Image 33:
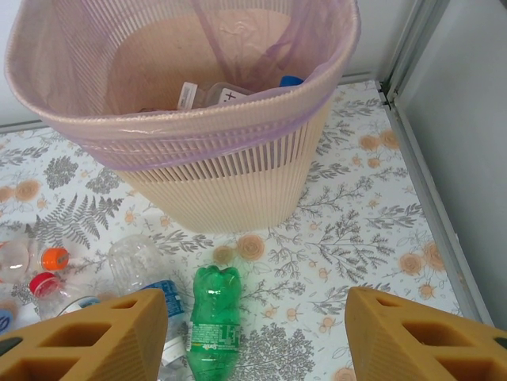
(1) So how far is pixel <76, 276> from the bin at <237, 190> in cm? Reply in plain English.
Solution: About 30.7 cm, straight-line.
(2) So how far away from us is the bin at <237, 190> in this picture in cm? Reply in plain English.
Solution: Estimated at 30.6 cm.
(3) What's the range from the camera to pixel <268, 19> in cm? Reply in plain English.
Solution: 37.3 cm.
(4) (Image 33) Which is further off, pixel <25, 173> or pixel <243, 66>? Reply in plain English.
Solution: Pixel <25, 173> lies farther out.
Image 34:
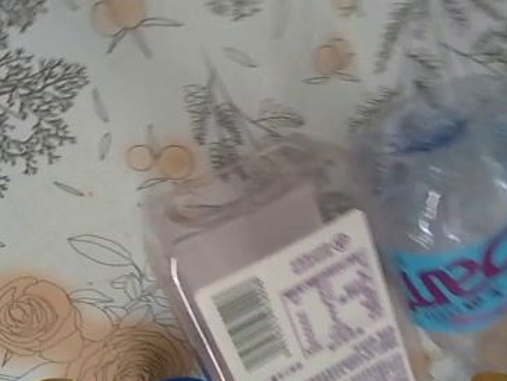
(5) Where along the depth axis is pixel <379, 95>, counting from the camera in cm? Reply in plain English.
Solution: 19.3 cm from the camera.
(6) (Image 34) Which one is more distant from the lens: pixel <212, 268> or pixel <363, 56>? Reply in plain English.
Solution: Pixel <363, 56>.
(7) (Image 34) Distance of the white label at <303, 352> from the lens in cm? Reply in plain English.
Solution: I'd say 16.0 cm.
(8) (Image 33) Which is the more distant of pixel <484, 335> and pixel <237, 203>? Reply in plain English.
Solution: Pixel <237, 203> lies farther out.
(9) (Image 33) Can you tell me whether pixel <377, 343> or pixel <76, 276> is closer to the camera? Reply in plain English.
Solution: pixel <377, 343>
